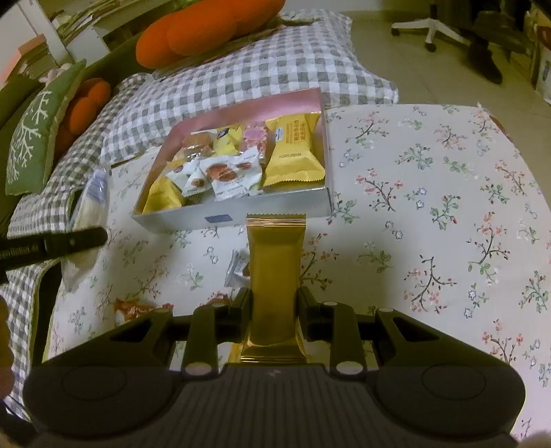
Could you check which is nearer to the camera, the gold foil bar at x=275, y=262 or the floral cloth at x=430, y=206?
The gold foil bar, I think.
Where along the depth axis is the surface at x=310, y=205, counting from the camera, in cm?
That's 25.3 cm.
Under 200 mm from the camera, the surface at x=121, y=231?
no
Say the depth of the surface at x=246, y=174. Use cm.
Approximately 26.6 cm.
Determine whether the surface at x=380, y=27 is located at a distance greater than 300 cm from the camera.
no
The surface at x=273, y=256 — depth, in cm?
Looks like 13.9 cm.
